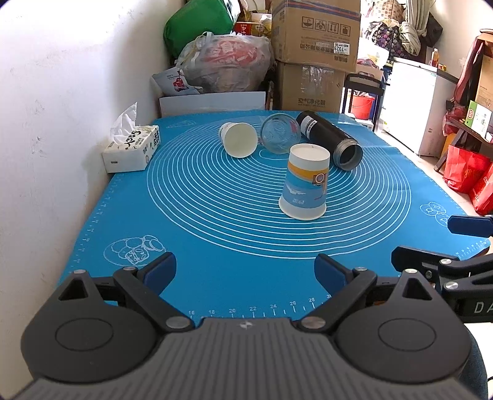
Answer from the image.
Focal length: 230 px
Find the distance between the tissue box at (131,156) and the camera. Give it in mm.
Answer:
The tissue box at (131,156) appears at a camera distance of 388 mm.
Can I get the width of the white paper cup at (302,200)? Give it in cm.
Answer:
The real width of the white paper cup at (302,200) is roughly 5.4 cm.
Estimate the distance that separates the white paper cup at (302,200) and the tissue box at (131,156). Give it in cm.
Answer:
The actual distance between the white paper cup at (302,200) and the tissue box at (131,156) is close to 31.6 cm.
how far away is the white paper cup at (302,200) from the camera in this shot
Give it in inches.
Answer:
From the viewpoint of this photo, the white paper cup at (302,200) is 11.4 in away.
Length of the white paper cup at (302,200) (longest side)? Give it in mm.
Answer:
The object referred to as the white paper cup at (302,200) is roughly 101 mm long.
